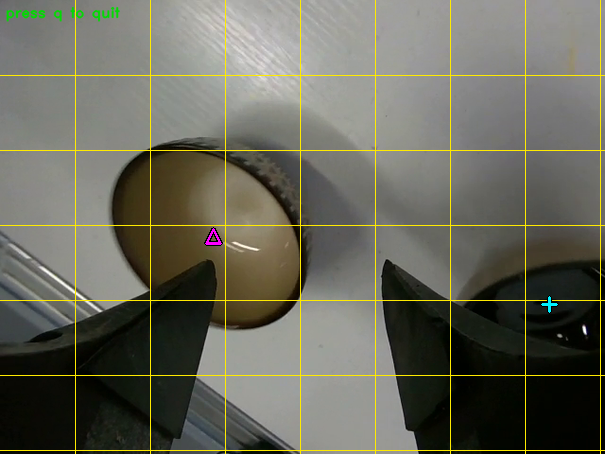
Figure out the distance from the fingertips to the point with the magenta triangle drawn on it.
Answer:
4.5 inches
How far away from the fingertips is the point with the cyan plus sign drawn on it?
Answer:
5.7 inches
